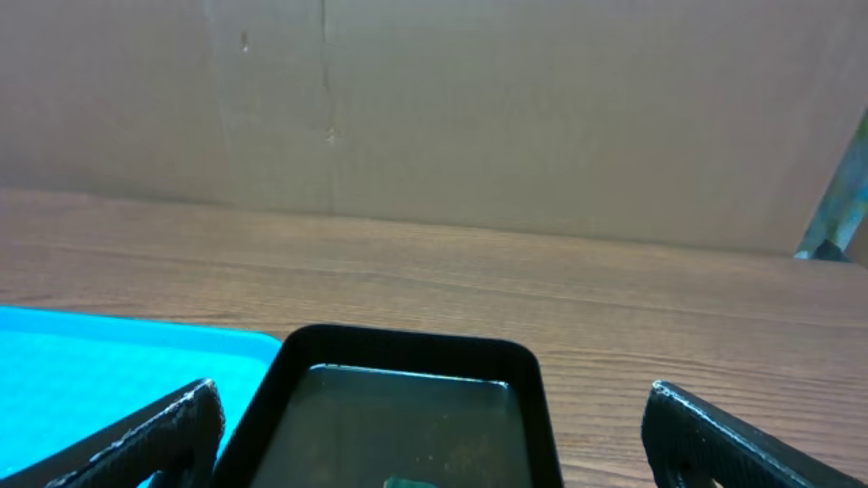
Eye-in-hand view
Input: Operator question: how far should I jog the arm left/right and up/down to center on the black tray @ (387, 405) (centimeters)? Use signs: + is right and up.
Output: (-3.3, -17.2)
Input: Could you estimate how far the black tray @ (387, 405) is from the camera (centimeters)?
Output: 32.2
